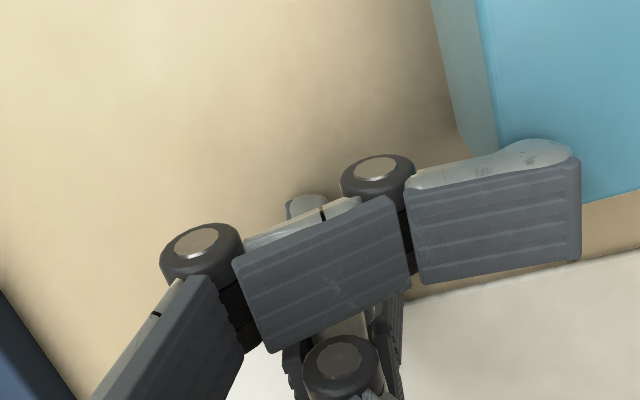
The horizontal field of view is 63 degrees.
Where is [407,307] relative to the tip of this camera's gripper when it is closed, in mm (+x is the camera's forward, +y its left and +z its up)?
(23, -26, -25)

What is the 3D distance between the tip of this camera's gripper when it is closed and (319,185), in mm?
17

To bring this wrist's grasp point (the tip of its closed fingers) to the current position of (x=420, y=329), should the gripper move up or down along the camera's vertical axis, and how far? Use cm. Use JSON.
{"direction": "down", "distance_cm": 3.4}

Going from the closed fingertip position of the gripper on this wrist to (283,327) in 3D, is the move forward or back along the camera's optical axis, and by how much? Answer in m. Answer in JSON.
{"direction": "back", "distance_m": 0.061}

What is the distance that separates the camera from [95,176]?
0.514ft

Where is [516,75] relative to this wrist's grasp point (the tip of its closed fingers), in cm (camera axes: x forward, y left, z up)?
(-6.2, -3.0, 3.3)

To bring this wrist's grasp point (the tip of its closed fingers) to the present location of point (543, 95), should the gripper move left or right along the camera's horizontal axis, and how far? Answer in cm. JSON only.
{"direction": "right", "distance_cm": 3.6}

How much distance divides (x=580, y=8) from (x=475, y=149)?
4.6 centimetres

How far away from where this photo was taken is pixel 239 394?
19.7 centimetres

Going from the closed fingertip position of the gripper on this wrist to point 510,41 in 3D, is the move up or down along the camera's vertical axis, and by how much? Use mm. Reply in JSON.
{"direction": "up", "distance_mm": 38}

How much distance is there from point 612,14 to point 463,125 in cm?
5.1

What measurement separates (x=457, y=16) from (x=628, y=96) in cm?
3.5

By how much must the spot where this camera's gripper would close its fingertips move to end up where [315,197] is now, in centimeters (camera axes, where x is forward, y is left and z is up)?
(0.2, 0.5, 1.2)

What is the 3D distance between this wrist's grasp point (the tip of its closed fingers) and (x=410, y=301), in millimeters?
42

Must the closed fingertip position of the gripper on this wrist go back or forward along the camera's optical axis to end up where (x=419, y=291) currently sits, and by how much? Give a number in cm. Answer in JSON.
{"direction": "forward", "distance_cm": 2.4}

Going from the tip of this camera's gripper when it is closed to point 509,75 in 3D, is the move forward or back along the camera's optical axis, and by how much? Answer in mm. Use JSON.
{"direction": "back", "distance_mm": 62}

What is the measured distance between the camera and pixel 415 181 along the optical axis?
0.09m

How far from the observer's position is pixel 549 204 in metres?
0.09

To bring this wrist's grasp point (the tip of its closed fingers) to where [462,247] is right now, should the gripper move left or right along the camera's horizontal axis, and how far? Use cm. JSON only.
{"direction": "right", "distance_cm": 2.2}

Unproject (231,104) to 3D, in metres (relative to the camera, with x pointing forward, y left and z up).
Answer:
(0.146, 0.025, 0.027)
